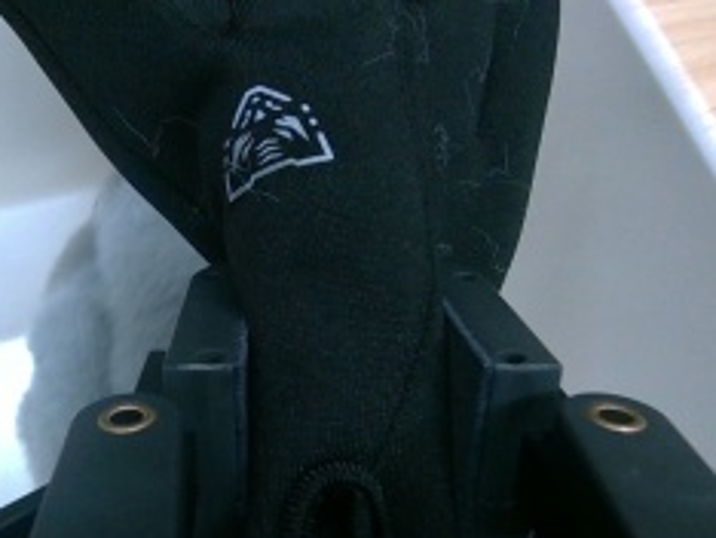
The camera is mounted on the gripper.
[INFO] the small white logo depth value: 3.8 inches
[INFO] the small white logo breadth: 0.6 inches
